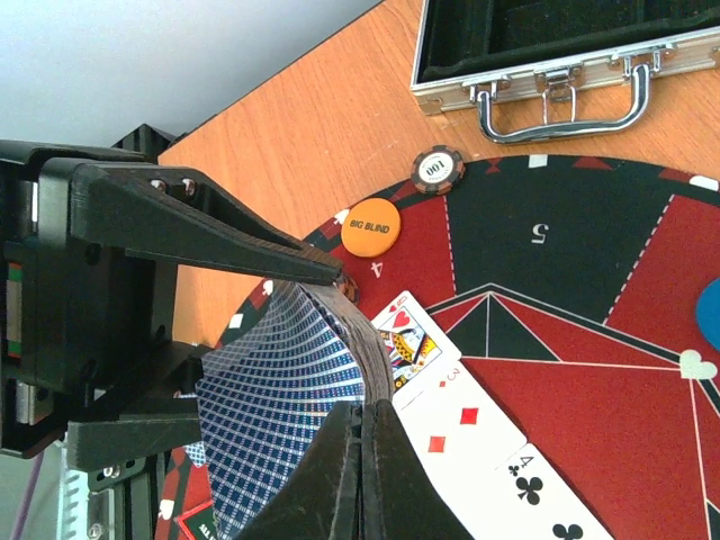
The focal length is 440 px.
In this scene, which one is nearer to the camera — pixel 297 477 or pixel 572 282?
pixel 297 477

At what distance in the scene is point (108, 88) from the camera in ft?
1.634

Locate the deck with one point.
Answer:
[281,384]

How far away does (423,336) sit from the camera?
0.960ft

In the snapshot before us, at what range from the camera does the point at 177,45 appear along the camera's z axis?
480mm

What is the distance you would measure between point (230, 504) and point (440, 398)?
18.5cm

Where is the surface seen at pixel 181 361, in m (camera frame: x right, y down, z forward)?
(-0.074, 0.039, 0.182)

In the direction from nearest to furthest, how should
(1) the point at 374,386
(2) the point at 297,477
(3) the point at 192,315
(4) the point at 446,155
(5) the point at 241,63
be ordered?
(2) the point at 297,477 < (1) the point at 374,386 < (4) the point at 446,155 < (3) the point at 192,315 < (5) the point at 241,63

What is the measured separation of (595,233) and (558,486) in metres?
0.147

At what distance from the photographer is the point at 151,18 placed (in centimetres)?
45.0

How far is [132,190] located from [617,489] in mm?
256

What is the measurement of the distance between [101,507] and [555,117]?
473mm

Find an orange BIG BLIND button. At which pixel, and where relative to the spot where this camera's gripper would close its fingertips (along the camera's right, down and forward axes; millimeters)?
(371, 227), offset (8, -63, 242)

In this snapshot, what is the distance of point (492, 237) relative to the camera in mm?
296

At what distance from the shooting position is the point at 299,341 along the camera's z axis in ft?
0.432

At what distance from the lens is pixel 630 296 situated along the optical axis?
9.74 inches

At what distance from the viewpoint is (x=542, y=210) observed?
28.7cm

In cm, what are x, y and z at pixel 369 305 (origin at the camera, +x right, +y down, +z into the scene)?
(0.7, 2.7, 32.0)

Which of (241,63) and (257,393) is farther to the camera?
(241,63)
